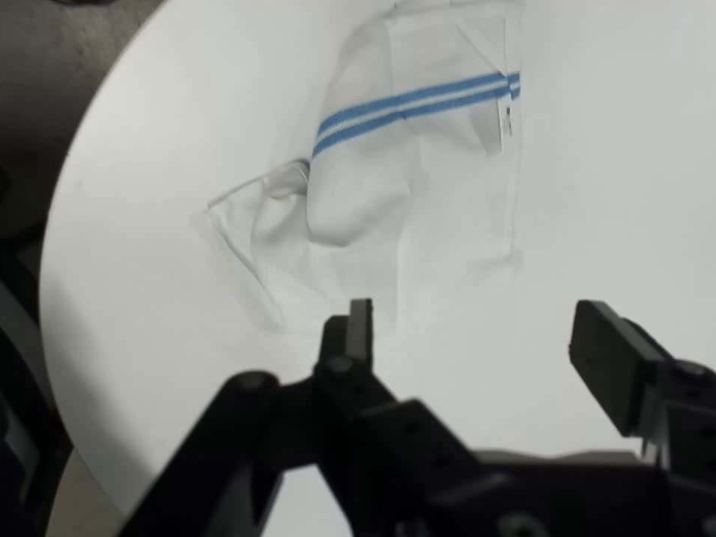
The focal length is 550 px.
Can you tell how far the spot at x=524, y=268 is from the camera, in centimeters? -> ~59.8 centimeters
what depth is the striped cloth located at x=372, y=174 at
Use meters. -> ~0.499 meters
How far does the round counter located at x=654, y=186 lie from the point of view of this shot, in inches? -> ~23.0 inches
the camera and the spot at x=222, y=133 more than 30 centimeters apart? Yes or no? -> yes
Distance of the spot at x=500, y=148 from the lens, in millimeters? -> ~516 millimeters
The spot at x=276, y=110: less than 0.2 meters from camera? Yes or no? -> no
